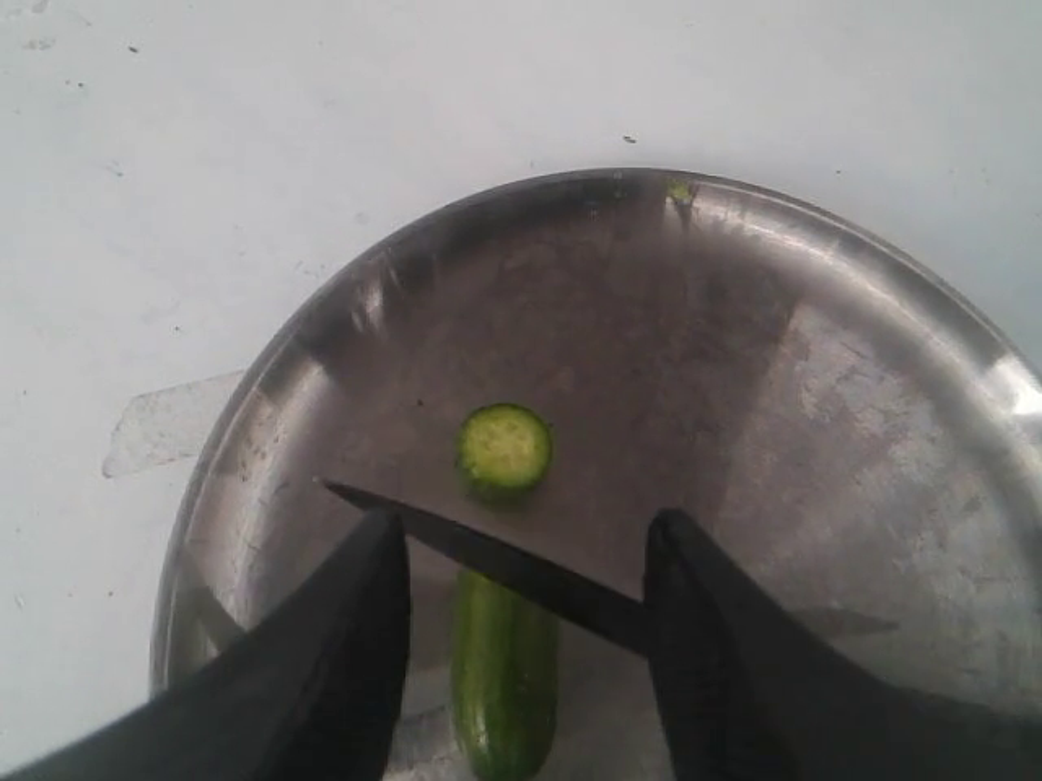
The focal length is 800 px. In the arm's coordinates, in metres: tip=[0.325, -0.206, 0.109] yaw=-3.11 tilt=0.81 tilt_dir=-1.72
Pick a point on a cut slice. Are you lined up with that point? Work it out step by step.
Cut slice: at (507, 449)
Where the gripper would land, going straight down: (475, 619)
Error right in the image ≈ 0.008 m
Error up in the image ≈ 0.042 m
Image right, in the arm's axes = (cos(yaw), sin(yaw)) = (cos(-3.11), sin(-3.11)) = (-1.000, -0.032)
Image up, in the arm's axes = (-sin(yaw), cos(yaw)) = (0.032, -1.000)
Move = error right × image right + error up × image up = 0.008 × (-1.000, -0.032) + 0.042 × (0.032, -1.000) = (-0.007, -0.042) m
New position = tip + move = (0.325, -0.206) + (-0.007, -0.042) = (0.318, -0.248) m
Length of the move = √((-0.007)² + (-0.042)²) = 0.043 m
Lined up (within 0.02 m)? 0.043 ≥ 0.02, so no
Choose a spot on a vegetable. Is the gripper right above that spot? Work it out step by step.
Vegetable: at (507, 702)
Where the gripper would land, going straight down: (475, 619)
Error right in the image ≈ 0.006 m
Error up in the image ≈ -0.017 m
Image right, in the arm's axes = (cos(yaw), sin(yaw)) = (cos(-3.11), sin(-3.11)) = (-1.000, -0.032)
Image up, in the arm's axes = (-sin(yaw), cos(yaw)) = (0.032, -1.000)
Move = error right × image right + error up × image up = 0.006 × (-1.000, -0.032) + (-0.017) × (0.032, -1.000) = (-0.007, 0.017) m
New position = tip + move = (0.325, -0.206) + (-0.007, 0.017) = (0.318, -0.189) m
Length of the move = √((-0.007)² + 0.017²) = 0.018 m
Lined up (within 0.02 m)? 0.018 < 0.02, so yes
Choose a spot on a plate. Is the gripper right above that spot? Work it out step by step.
Plate: at (814, 407)
Where the gripper would land, going straight down: (475, 619)
Error right in the image ≈ 0.104 m
Error up in the image ≈ 0.065 m
Image right, in the arm's axes = (cos(yaw), sin(yaw)) = (cos(-3.11), sin(-3.11)) = (-1.000, -0.032)
Image up, in the arm's axes = (-sin(yaw), cos(yaw)) = (0.032, -1.000)
Move = error right × image right + error up × image up = 0.104 × (-1.000, -0.032) + 0.065 × (0.032, -1.000) = (-0.102, -0.068) m
New position = tip + move = (0.325, -0.206) + (-0.102, -0.068) = (0.223, -0.274) m
Length of the move = √((-0.102)² + (-0.068)²) = 0.123 m
Lined up (within 0.02 m)? 0.123 ≥ 0.02, so no
